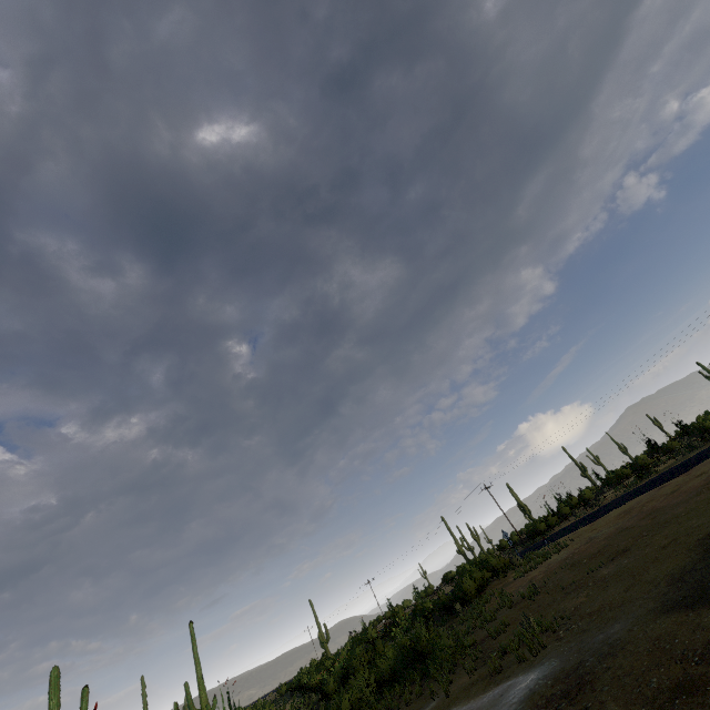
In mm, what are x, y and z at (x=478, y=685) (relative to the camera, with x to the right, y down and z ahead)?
(3667, 9784, 10523)

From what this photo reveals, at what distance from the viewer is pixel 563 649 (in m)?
8.97

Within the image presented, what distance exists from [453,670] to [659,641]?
9243 mm

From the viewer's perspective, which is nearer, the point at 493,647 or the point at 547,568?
the point at 493,647

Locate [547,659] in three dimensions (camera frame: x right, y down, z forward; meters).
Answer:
(4.88, 7.73, 9.01)

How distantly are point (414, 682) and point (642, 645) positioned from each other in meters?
12.5

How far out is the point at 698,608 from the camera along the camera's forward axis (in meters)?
6.79

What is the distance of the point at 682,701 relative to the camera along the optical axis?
491 centimetres

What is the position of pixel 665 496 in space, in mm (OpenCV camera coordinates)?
(16800, 7664, 19234)

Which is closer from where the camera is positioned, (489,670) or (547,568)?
(489,670)

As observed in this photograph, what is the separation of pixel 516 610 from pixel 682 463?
68.6 ft

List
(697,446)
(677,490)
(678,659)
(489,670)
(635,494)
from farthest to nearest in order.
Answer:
1. (697,446)
2. (635,494)
3. (677,490)
4. (489,670)
5. (678,659)

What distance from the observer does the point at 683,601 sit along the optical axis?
7.39m

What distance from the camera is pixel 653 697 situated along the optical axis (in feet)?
17.5

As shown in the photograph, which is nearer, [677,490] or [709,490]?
[709,490]

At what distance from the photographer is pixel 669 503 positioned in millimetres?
17188

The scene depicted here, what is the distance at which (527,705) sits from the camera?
7.39 metres

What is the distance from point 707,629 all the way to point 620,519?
18.3m

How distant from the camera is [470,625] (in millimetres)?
17578

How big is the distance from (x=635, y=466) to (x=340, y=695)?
38.9 m

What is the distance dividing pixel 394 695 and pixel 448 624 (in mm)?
10478

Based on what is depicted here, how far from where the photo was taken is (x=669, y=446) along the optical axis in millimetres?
39125

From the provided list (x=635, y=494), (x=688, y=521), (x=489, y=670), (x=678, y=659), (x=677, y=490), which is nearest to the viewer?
(x=678, y=659)
